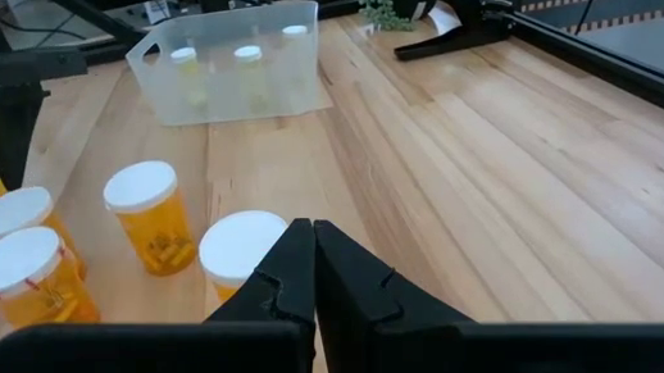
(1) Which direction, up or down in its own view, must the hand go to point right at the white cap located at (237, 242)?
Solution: down
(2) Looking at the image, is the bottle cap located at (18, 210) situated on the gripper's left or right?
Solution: left
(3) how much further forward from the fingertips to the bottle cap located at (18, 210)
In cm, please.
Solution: 13.0
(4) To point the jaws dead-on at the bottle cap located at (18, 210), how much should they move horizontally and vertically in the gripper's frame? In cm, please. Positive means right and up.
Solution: -16.9, -6.0
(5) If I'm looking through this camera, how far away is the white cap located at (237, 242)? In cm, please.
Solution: 19.9
